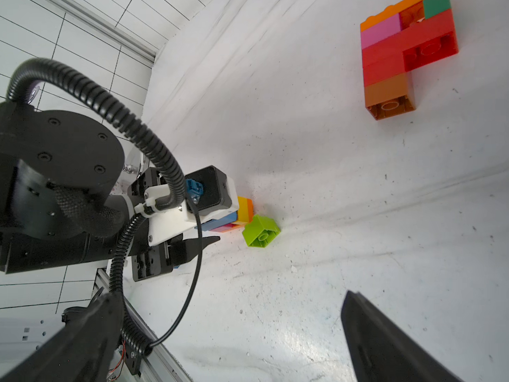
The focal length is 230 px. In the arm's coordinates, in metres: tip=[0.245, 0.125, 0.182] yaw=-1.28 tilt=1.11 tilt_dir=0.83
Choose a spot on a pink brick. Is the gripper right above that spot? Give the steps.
Pink brick: at (386, 28)
Where the gripper would land: (370, 296)
Error right in the image ≈ 0.071 m
Error up in the image ≈ 0.205 m
Image right, in the arm's axes = (cos(yaw), sin(yaw)) = (cos(-1.28), sin(-1.28)) = (0.287, -0.958)
Image up, in the arm's axes = (-sin(yaw), cos(yaw)) = (0.958, 0.287)
Move = error right × image right + error up × image up = 0.071 × (0.287, -0.958) + 0.205 × (0.958, 0.287) = (0.217, -0.009) m
Goal = tip + move = (0.245, 0.125) + (0.217, -0.009) = (0.462, 0.116) m
Distance to move = √(0.217² + (-0.009)²) = 0.217 m
Lined up (within 0.02 m)? 0.217 ≥ 0.02, so no
